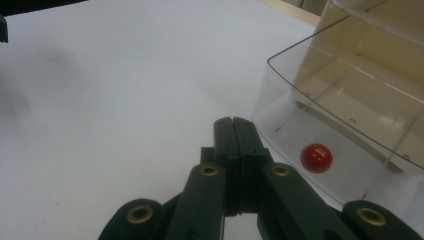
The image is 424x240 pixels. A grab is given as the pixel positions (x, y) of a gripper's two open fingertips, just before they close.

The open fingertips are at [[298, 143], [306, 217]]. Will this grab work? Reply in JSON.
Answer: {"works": true}

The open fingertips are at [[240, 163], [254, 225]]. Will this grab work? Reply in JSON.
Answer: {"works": false, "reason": "misses"}

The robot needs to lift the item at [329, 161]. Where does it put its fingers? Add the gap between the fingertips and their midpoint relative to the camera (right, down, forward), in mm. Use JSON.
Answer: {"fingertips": [[276, 155], [327, 198]], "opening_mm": 41, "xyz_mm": [60, 38, 146]}

